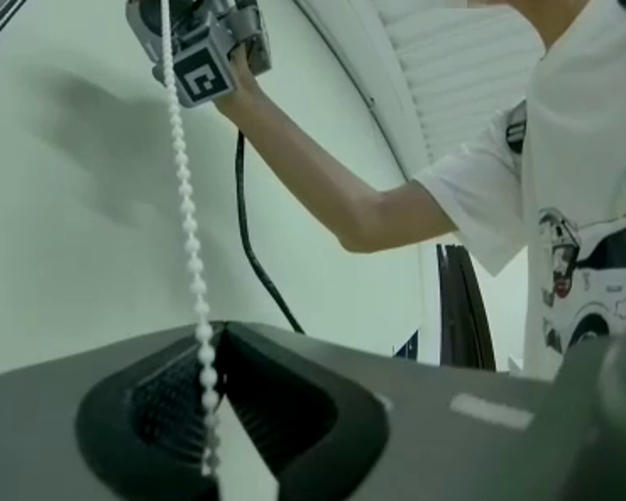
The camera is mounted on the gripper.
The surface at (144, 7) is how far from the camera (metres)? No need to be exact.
about 0.13 metres
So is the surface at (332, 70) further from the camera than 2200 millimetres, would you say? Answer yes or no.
no
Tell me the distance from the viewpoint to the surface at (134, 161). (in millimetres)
about 232 millimetres
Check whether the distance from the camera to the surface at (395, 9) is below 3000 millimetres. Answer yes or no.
yes
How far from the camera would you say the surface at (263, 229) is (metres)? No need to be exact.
about 0.45 metres
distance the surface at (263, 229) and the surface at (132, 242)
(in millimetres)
about 243 millimetres
